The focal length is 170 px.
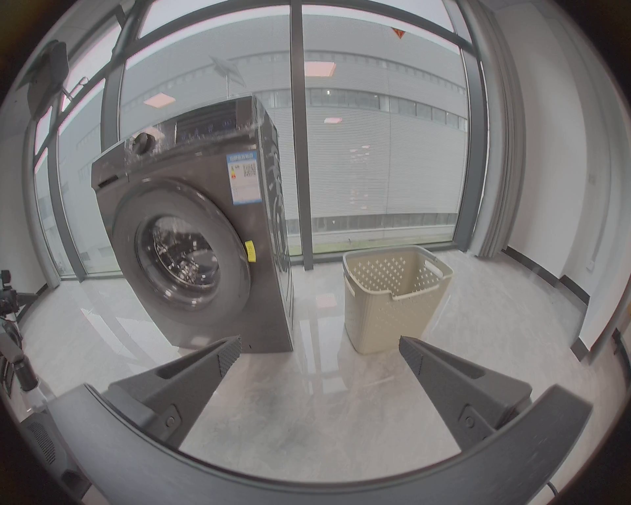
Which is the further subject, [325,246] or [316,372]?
[325,246]

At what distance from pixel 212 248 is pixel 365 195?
1045 mm

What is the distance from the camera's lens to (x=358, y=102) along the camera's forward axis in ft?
2.782

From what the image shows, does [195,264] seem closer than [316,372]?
Yes

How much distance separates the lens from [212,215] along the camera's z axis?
360 millimetres

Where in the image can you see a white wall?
(564,165)

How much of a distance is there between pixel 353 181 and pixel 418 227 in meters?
0.724

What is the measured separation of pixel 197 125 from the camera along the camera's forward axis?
0.857 feet

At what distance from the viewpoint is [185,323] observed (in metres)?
0.497

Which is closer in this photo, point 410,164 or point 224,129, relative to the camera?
point 224,129

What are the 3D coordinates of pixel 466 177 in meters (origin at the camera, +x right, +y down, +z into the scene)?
(1.339, -0.661, 1.127)

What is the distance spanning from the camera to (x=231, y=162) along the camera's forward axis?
312 millimetres

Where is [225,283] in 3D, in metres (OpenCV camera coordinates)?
(-0.260, 0.090, 0.450)

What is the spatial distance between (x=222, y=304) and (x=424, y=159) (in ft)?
4.998

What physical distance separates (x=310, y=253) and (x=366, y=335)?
69.9 cm

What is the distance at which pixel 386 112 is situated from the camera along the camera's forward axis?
2.917ft

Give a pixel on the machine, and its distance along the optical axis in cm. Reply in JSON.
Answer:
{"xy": [196, 224], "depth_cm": 36.2}

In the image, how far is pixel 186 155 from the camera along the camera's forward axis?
0.286 m

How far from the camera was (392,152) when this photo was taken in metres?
1.020

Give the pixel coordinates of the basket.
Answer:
[394,295]
